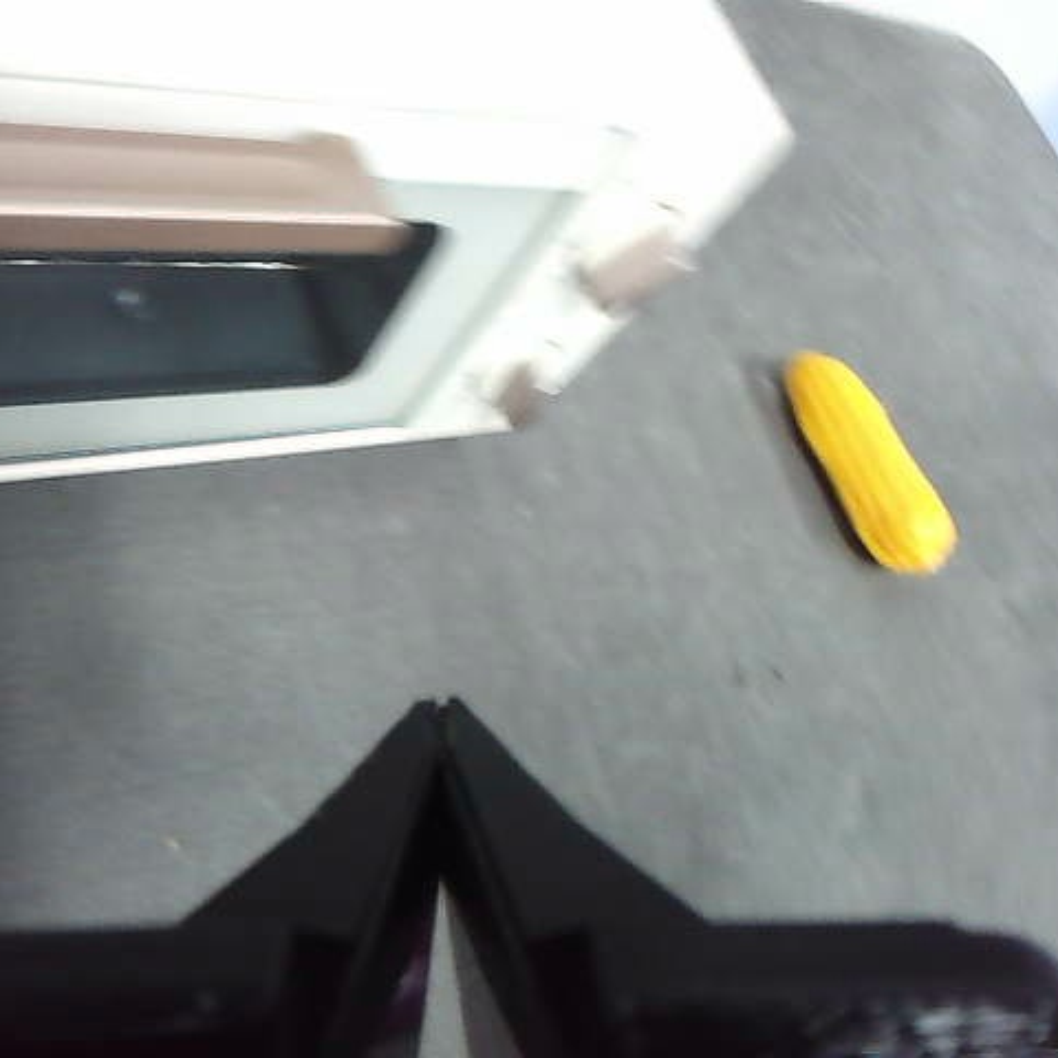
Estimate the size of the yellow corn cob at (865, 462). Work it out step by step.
Physical size ≈ 14.1 cm
Opposite edges: (798, 356), (933, 570)
Size in the image = √((933 - 798)² + (570 - 356)²) = 253 px
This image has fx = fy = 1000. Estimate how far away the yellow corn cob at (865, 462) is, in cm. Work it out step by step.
Distance from the camera = focal length × physical size / size in the image = 1000 × 14.1 / 253 = 55.7 cm
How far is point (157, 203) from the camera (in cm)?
21.0
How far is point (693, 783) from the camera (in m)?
0.43
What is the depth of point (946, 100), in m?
0.86
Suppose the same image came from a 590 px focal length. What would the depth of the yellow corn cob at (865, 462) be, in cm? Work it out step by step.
Distance from the camera = focal length × physical size / size in the image = 590 × 14.1 / 253 = 32.9 cm
